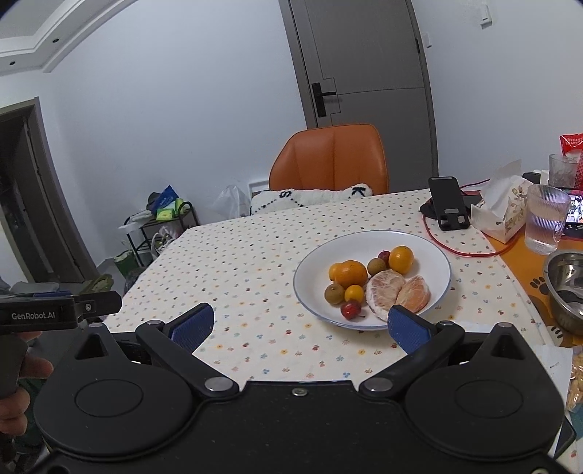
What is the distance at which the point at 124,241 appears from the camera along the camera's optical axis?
2.042 m

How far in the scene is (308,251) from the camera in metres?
0.491

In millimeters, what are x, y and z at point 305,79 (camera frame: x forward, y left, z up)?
(1562, -35, 1058)

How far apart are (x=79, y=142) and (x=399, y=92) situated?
108.55 inches

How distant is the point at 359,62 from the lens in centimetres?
147.2

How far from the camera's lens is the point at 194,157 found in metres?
1.872

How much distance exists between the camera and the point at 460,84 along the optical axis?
1.074 meters

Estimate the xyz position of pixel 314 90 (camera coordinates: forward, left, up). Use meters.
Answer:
(1.596, -0.093, 0.990)

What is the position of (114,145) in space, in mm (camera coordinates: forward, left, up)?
(1824, 1589, 814)

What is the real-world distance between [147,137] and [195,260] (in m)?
1.793

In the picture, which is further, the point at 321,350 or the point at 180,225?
the point at 180,225

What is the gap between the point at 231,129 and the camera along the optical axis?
1.762 metres

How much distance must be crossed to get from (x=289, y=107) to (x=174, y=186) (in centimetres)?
109.2

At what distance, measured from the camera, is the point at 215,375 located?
2.32 inches

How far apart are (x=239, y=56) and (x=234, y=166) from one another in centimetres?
81.1

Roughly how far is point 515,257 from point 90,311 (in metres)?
0.539

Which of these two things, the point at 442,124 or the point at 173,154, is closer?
the point at 442,124

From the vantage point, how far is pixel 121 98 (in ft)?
5.337

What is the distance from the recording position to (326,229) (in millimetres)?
557

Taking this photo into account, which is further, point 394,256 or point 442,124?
point 442,124

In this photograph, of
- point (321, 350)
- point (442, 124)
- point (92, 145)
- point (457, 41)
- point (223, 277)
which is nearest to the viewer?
point (321, 350)

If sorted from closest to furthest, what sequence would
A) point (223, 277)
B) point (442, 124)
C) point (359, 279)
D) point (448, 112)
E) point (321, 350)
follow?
point (321, 350) < point (359, 279) < point (223, 277) < point (448, 112) < point (442, 124)

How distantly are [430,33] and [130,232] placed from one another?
273.2cm
